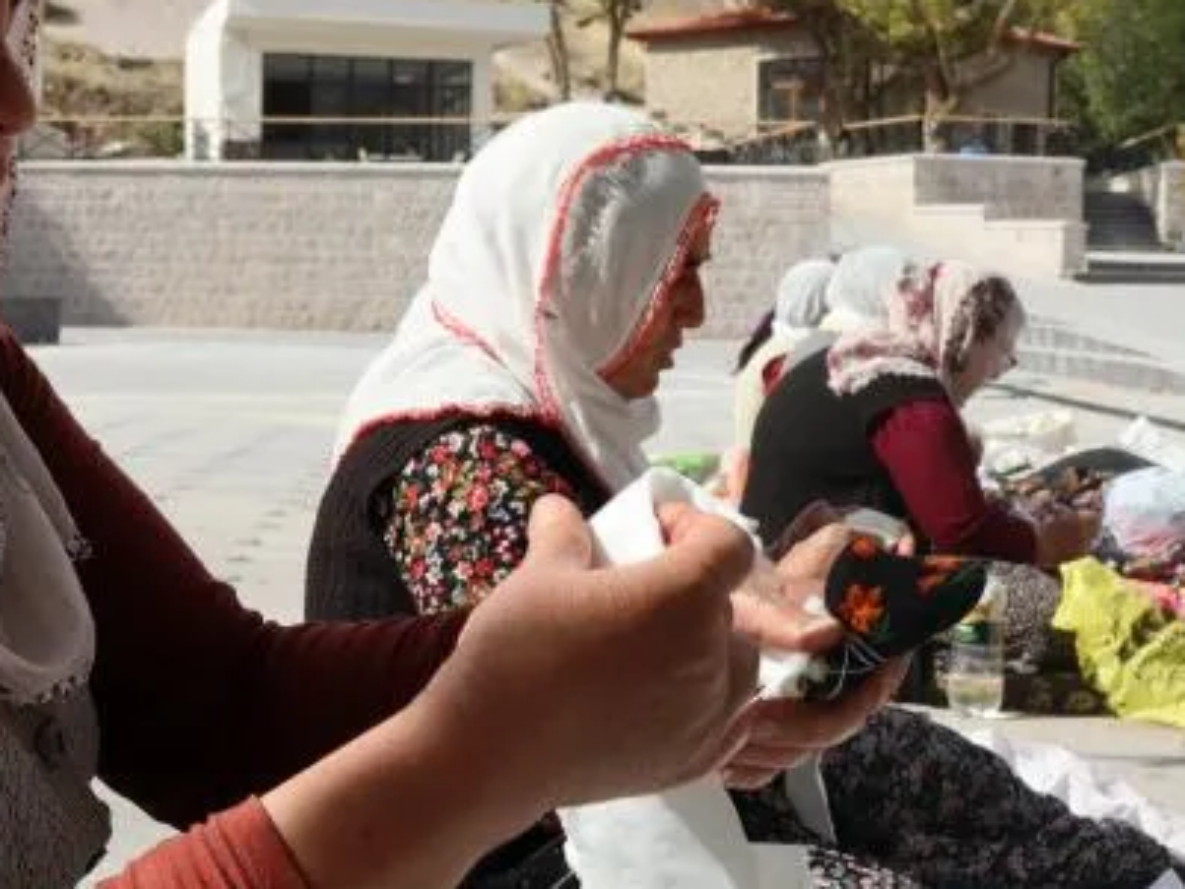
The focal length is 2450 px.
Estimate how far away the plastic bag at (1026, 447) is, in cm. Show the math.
Opposite edges: (980, 457), (1077, 431)
Real size ≈ 30.7 cm
Size in the image = √((1077 - 980)² + (457 - 431)²) = 100 px
Distance = focal length · real size / size in the image = 2450 · 30.7 / 100 = 752.1 cm
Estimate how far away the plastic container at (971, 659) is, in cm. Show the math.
Opposite edges: (983, 599), (978, 719)
Real size ≈ 27.8 cm
Size in the image = √((983 - 978)² + (719 - 599)²) = 120 px
Distance = focal length · real size / size in the image = 2450 · 27.8 / 120 = 567.6 cm
